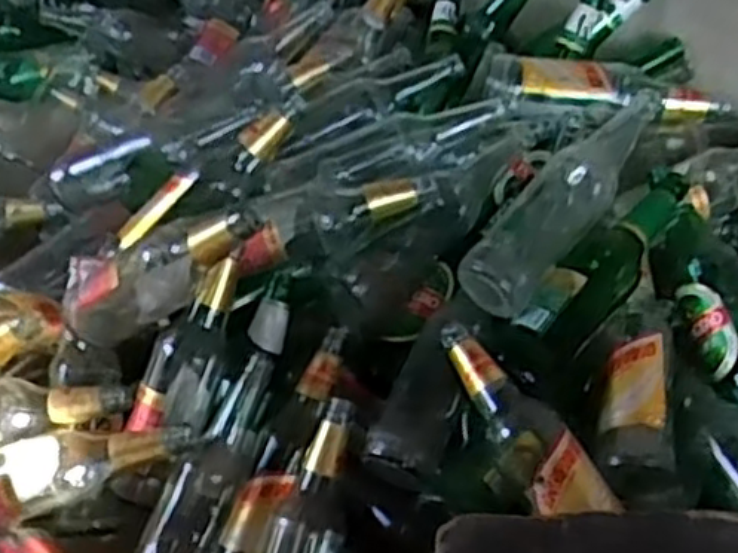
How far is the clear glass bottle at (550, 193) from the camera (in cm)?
88.0
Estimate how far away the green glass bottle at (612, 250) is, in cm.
87.0
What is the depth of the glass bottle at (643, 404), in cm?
84.3
